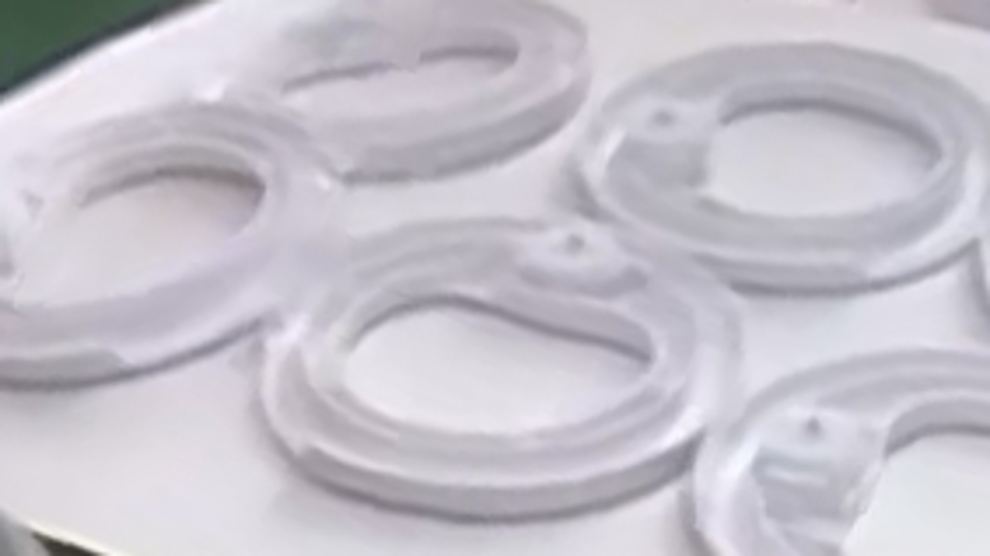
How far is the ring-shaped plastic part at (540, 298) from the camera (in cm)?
60.4
